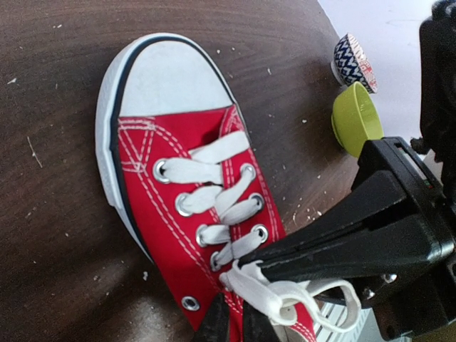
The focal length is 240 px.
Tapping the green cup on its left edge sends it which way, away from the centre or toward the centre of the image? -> away from the centre
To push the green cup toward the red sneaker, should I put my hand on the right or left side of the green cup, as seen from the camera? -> right
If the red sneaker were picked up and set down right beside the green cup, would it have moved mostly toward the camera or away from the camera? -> away from the camera
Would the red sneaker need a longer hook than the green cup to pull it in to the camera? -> no
